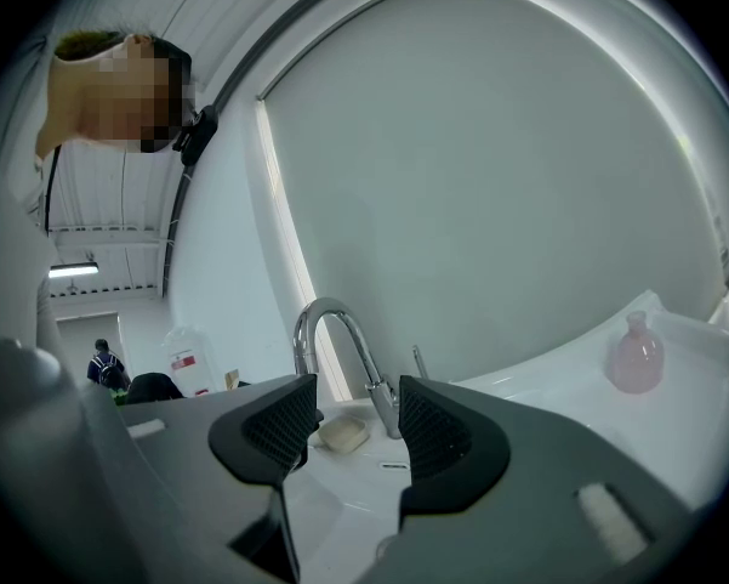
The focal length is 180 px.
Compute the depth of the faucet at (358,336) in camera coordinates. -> 11 in
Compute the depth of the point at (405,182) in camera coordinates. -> 18 in
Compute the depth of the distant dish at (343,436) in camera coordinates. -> 12 in
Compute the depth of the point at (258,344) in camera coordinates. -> 22 in
